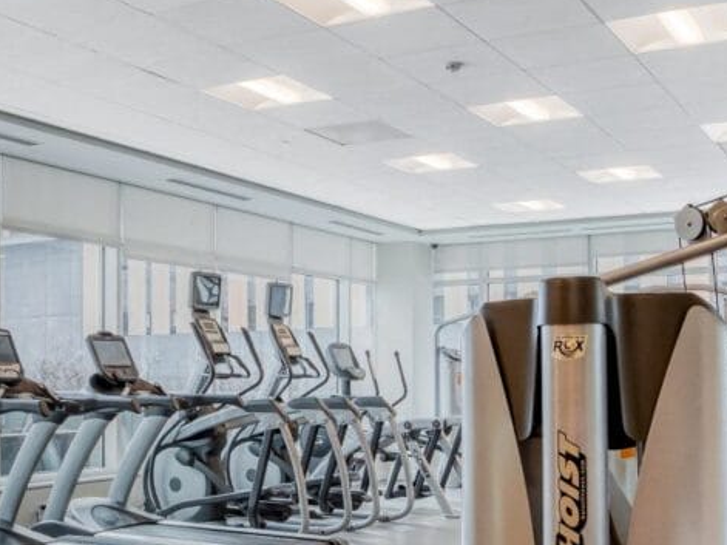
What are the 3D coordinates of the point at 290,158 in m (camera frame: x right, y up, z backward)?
(-0.61, 0.90, -8.57)

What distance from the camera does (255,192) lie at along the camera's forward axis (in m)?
9.83

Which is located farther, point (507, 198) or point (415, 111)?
point (507, 198)

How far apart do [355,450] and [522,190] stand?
9.56 ft

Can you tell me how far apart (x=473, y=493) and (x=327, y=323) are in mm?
10945

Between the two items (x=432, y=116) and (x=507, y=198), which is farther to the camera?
(x=507, y=198)

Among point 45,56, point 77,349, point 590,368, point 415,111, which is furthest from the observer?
point 77,349

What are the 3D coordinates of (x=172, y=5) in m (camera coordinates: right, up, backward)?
(-0.94, 1.28, -5.19)

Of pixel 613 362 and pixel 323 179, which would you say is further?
pixel 323 179

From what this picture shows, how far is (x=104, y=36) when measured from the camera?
5.60 metres

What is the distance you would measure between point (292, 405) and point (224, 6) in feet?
9.92

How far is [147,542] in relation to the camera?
250 inches

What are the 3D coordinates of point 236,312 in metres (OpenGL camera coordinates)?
(-1.36, -0.44, -11.00)

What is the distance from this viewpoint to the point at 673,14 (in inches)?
222

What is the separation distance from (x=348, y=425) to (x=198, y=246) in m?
2.28

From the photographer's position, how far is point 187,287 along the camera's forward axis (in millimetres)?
10153

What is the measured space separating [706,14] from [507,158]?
3186 mm

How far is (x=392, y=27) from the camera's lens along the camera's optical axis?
5.57 metres

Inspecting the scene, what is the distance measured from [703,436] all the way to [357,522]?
6.69 metres

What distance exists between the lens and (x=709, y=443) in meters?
1.65

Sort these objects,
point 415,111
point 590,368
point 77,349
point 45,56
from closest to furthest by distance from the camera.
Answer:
1. point 590,368
2. point 45,56
3. point 415,111
4. point 77,349

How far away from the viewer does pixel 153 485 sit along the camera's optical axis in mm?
8127

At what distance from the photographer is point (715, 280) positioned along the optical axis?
12.3 ft
